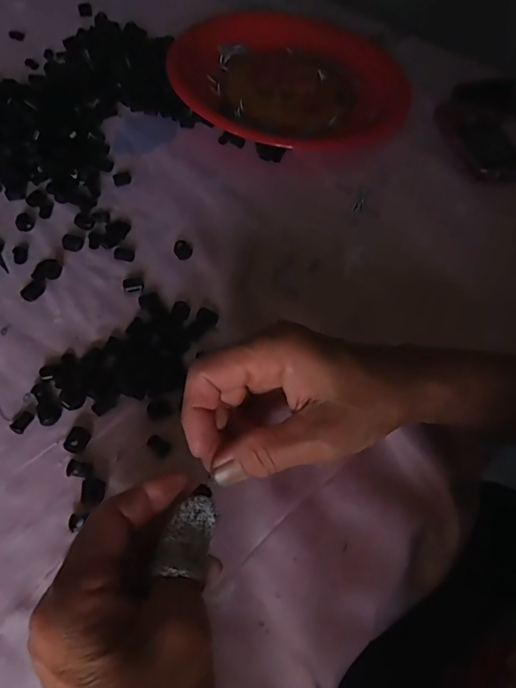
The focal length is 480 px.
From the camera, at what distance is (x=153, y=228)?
421 mm

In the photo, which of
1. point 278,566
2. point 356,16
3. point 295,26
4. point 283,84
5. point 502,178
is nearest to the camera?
point 278,566

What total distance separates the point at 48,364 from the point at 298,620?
228mm

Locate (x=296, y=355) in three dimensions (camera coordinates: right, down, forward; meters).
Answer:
(0.019, 0.005, 0.238)

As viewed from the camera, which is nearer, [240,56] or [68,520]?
[68,520]

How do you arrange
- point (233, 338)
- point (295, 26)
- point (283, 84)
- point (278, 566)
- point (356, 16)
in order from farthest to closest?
point (356, 16) → point (295, 26) → point (283, 84) → point (233, 338) → point (278, 566)

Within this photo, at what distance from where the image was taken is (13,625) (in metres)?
0.257

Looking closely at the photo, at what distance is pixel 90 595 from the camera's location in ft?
0.631

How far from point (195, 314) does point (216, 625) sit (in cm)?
20.1

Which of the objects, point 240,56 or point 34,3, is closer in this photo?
point 240,56

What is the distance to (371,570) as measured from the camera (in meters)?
0.269

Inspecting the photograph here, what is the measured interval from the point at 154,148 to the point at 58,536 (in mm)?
362

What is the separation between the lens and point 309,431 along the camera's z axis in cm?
23.6

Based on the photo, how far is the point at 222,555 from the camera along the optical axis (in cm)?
28.0

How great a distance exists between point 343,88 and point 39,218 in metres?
0.375

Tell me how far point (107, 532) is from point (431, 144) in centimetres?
44.7

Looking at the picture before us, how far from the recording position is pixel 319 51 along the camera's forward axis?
574 millimetres

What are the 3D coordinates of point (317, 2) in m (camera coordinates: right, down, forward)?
(0.087, -0.504, 0.692)

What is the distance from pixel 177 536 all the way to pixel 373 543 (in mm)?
117

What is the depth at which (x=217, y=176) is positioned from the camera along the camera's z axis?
45.8cm

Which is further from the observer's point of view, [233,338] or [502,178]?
[502,178]

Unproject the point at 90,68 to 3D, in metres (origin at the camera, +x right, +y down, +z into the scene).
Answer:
(-0.185, -0.304, 0.527)

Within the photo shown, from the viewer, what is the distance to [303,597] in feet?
0.857
